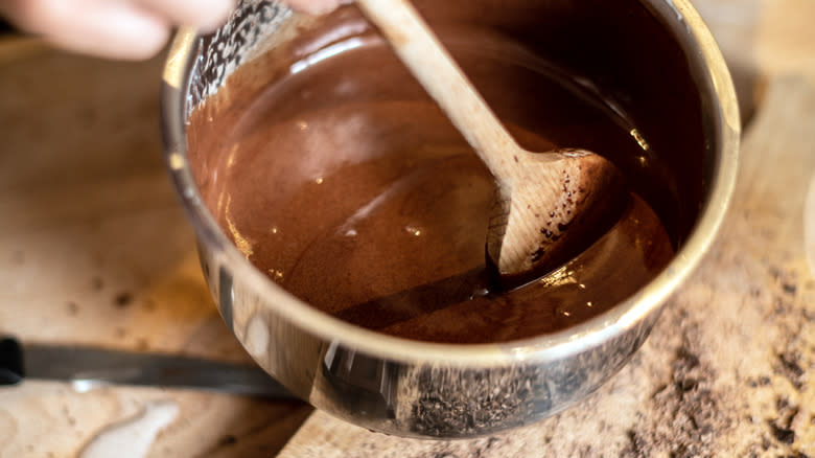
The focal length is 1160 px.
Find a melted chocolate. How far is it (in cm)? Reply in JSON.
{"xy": [411, 188], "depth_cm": 34.7}
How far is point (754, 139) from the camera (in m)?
0.370
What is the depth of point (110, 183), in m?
0.392
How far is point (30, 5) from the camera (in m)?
0.287
